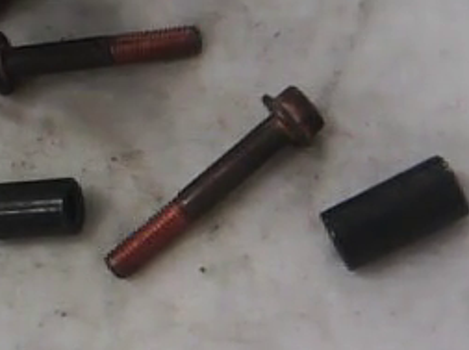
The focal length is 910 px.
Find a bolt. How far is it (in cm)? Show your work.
Pixel: (215, 182)
Opposite edges: (134, 272), (309, 98)
Apparent size = sqrt((309 - 134)^2 + (272 - 98)^2) = 247 px
Physical size: about 7.1 cm
Distance from the camera = focal length * physical size / apparent size = 910 * 7.1 / 247 = 26.2 cm
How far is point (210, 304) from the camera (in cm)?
26.4
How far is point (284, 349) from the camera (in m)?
0.25
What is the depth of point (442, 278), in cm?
24.3
